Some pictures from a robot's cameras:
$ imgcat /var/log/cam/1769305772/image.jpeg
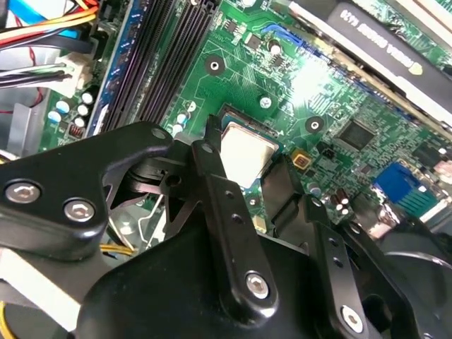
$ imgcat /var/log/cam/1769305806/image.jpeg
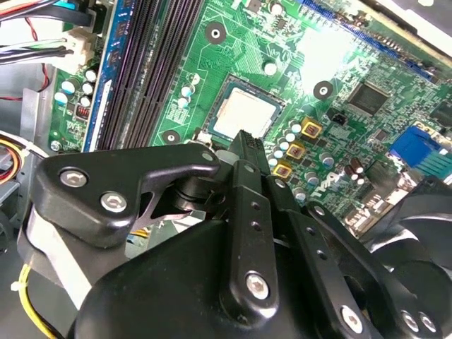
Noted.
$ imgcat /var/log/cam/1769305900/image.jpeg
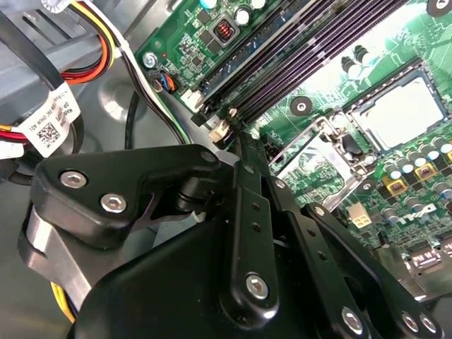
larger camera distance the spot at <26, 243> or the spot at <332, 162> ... The spot at <332, 162>.
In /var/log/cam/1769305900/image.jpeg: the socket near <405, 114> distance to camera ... 0.149 meters.
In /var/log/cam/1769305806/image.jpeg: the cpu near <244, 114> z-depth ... 0.182 meters.
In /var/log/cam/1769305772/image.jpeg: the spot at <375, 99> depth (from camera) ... 0.175 meters.
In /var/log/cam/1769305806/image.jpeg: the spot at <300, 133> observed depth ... 0.194 meters.
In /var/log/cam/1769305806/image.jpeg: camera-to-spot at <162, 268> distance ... 0.064 meters.
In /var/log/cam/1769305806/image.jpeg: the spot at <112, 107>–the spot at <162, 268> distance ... 0.145 meters.
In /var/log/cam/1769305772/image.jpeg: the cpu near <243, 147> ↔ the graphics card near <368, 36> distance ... 0.082 meters.
